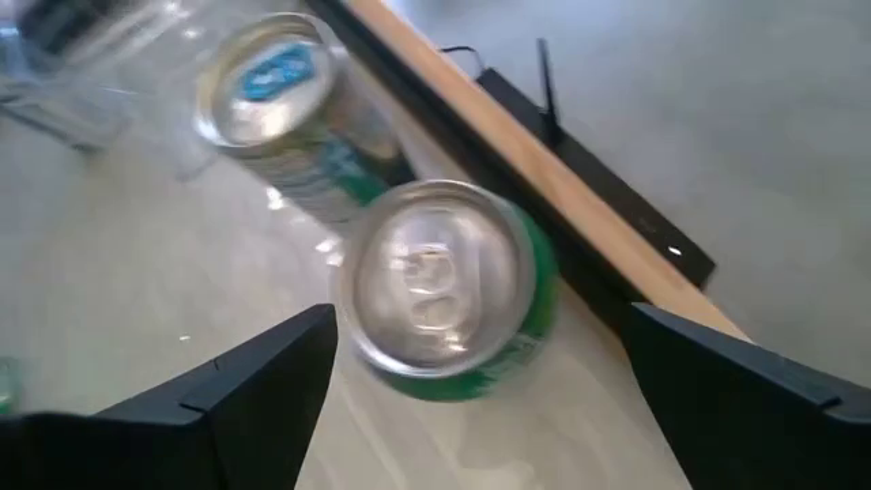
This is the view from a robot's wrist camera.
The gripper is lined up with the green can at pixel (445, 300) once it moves one centimetre to the left and zero centimetres up.
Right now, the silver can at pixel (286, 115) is nine centimetres from the gripper tips.
